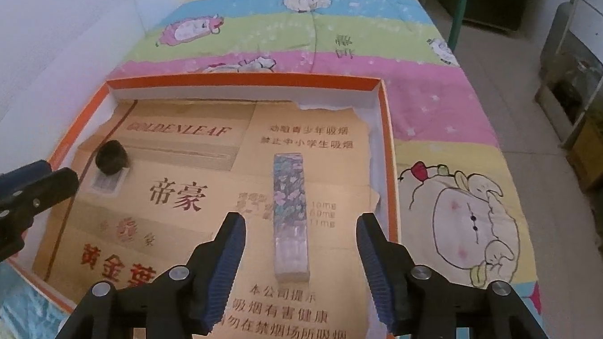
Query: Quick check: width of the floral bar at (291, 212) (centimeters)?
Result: 2.0 centimeters
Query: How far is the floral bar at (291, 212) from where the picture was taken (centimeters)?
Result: 15.9 centimeters
